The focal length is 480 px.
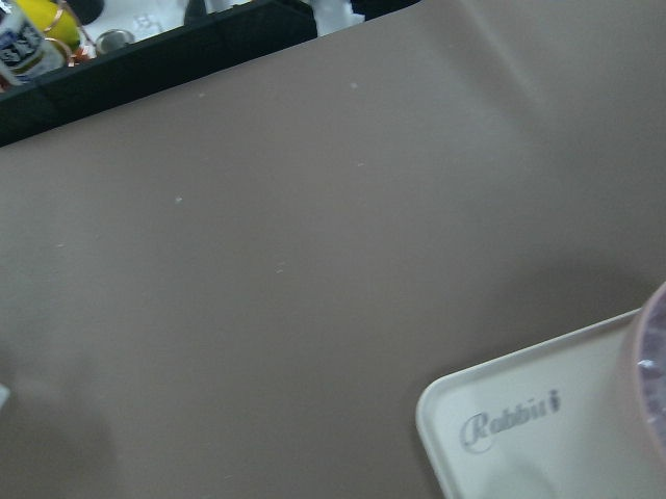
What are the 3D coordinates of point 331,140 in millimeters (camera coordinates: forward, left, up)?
(482, 2, 111)

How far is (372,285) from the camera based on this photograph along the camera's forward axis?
42.8cm

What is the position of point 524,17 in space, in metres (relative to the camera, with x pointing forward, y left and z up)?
(0.523, -0.207, 0.255)

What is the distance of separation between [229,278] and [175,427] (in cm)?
13.2

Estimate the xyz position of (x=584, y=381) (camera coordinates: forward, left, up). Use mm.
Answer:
(390, -202, -104)

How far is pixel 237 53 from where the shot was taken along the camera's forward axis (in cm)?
51.8

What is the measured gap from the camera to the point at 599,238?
1.417 feet

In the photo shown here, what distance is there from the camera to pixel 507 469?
0.371 m

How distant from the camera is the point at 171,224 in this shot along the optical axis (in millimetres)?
460

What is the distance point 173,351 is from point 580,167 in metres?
0.408

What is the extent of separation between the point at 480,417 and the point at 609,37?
41.7 centimetres

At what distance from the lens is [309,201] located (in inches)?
18.12

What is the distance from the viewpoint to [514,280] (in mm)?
423

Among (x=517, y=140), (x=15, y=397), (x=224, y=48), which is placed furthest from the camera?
(x=224, y=48)

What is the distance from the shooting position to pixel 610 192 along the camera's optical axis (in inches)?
17.59

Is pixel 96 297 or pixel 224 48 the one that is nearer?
pixel 96 297

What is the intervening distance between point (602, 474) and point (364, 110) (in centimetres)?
37.9

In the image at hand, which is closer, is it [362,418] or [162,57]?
[362,418]

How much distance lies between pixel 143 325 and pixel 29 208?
0.577 ft

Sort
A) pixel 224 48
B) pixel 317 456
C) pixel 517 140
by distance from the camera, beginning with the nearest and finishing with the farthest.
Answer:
1. pixel 317 456
2. pixel 517 140
3. pixel 224 48

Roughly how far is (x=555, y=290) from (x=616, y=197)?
11.2 centimetres

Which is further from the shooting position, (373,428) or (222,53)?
(222,53)

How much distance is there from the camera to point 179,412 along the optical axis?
40.0 centimetres
